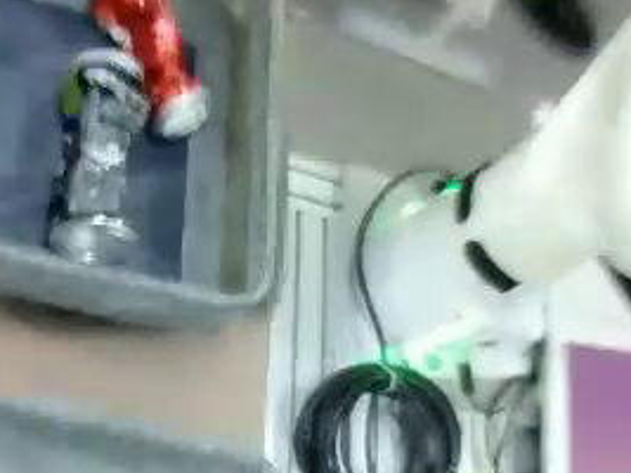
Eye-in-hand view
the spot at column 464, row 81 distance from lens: 221.1 centimetres
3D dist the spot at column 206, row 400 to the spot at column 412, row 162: 149.1 centimetres
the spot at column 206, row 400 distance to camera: 55.4 centimetres
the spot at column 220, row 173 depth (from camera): 62.1 centimetres
